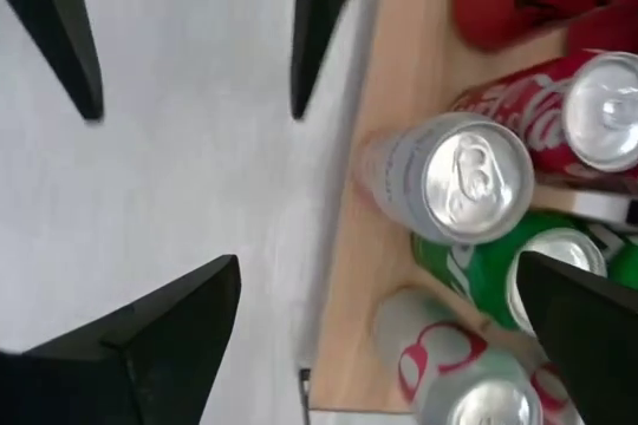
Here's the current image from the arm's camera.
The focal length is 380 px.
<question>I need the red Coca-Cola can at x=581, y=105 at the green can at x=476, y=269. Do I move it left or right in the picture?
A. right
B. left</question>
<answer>B. left</answer>
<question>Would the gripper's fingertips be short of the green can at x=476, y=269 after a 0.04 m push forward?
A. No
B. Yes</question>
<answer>B. Yes</answer>
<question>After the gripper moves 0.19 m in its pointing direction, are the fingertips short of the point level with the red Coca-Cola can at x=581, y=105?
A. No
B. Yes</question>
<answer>A. No</answer>
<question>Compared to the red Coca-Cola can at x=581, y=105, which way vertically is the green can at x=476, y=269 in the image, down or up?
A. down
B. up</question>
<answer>A. down</answer>
